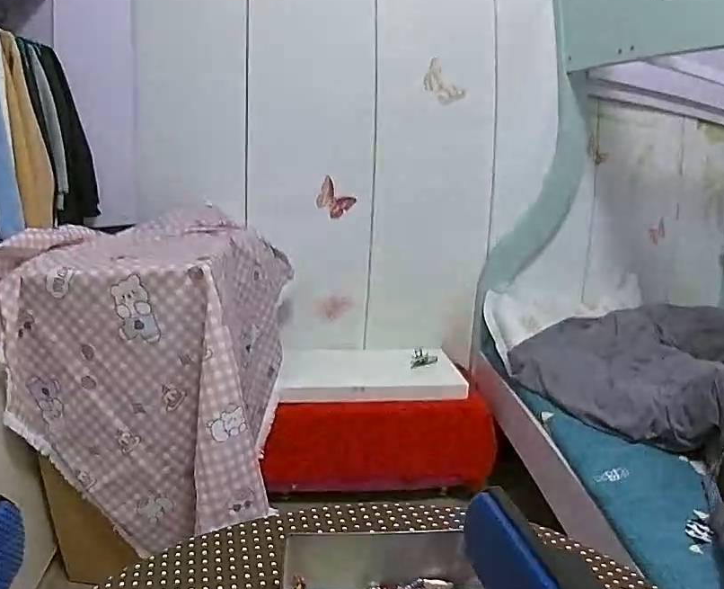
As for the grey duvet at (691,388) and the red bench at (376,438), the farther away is the red bench.
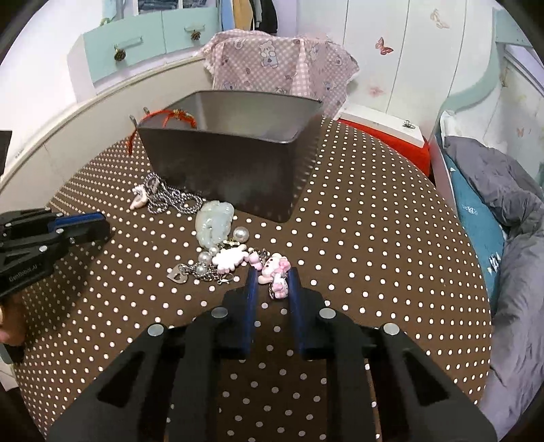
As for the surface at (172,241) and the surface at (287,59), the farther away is the surface at (287,59).
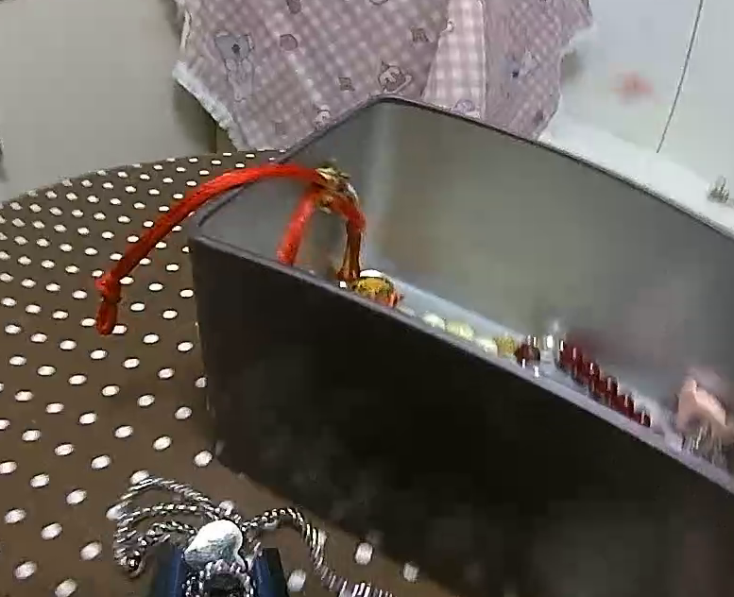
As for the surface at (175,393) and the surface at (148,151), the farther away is the surface at (148,151).
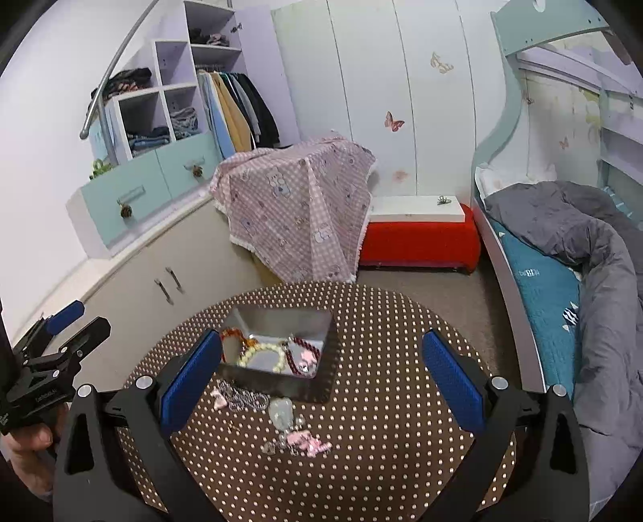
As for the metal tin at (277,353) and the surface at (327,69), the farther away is the surface at (327,69).
